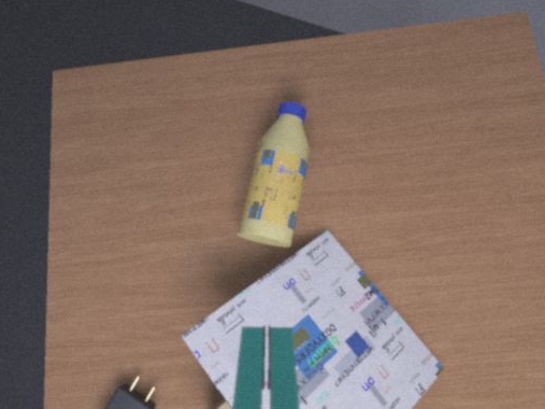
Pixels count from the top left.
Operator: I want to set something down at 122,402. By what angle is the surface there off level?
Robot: 0 deg
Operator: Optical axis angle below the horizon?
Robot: 76 deg
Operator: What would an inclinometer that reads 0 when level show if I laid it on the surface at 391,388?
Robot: 27 deg
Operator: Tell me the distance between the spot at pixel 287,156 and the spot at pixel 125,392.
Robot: 27.7 cm
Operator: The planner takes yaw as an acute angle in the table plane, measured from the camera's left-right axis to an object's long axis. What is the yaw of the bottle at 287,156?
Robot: 78 deg
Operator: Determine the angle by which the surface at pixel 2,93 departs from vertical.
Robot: 90 deg
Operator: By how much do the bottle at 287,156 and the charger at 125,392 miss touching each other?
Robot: 16.9 cm
